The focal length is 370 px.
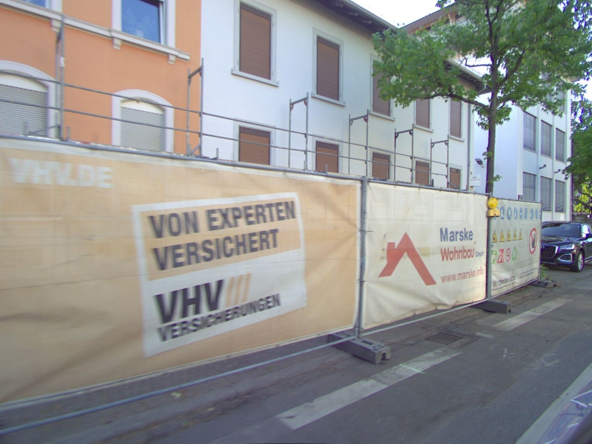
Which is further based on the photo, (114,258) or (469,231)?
(469,231)

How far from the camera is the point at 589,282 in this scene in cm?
929

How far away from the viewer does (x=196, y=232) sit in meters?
2.92

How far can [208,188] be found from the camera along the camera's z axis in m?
3.03

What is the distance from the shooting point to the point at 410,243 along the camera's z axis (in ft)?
16.1

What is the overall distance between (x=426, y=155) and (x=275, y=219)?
44.6ft

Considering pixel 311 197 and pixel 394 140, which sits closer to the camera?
pixel 311 197

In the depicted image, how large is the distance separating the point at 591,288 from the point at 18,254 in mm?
10376

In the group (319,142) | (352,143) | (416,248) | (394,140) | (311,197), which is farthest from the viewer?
(394,140)

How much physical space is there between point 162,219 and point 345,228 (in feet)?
6.86

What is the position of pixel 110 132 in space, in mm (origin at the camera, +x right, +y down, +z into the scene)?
(-3961, -1838, 7752)

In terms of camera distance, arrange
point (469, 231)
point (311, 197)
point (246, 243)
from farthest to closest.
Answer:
1. point (469, 231)
2. point (311, 197)
3. point (246, 243)

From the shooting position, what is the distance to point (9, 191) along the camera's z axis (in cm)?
223

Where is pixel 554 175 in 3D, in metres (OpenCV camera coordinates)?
(18.35, -3.20, 26.48)

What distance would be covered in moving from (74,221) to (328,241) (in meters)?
2.37

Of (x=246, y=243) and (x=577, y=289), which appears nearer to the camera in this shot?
(x=246, y=243)

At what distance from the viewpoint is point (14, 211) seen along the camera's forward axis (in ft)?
7.34

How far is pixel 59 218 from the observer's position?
2.37 metres

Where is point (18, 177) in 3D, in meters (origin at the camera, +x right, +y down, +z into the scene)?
(-1.73, -0.27, 2.25)

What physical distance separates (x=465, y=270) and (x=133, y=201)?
5.08m

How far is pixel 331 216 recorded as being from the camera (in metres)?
3.98

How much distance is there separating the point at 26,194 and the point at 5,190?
0.10 meters

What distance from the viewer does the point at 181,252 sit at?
281 cm
